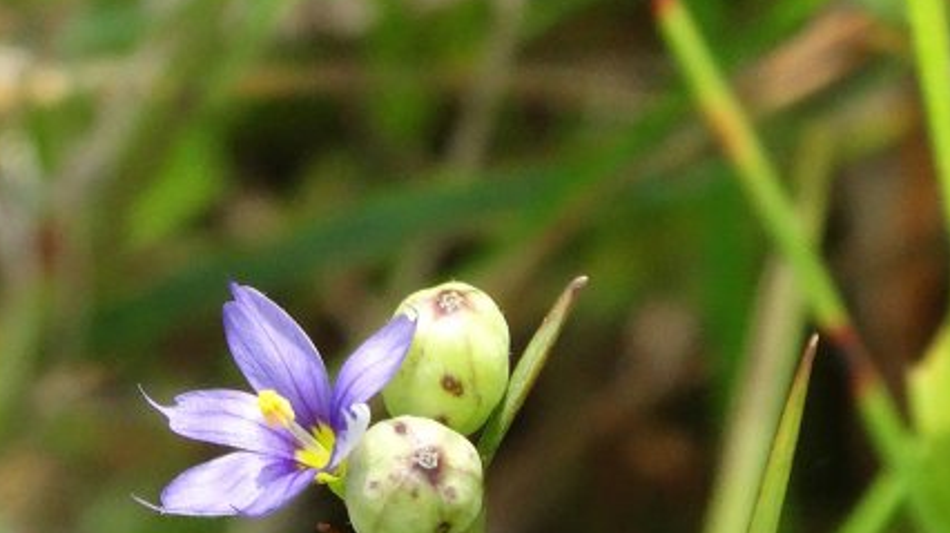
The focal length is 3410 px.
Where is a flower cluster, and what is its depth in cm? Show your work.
Pixel: (335, 418)
Opposite edges: (175, 431), (500, 395)
Size in pixels = √((500 − 175)² + (431 − 395)²) = 327 px
True size ≈ 1.3 cm
Depth = focal length × true size / size in pixels = 3410 × 1.3 / 327 = 13.6 cm
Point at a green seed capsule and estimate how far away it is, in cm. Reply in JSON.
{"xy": [451, 357], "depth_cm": 13.1}
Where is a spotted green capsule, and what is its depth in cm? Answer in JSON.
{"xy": [413, 487], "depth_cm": 12.5}
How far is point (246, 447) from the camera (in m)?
0.141
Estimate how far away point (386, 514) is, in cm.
12.6
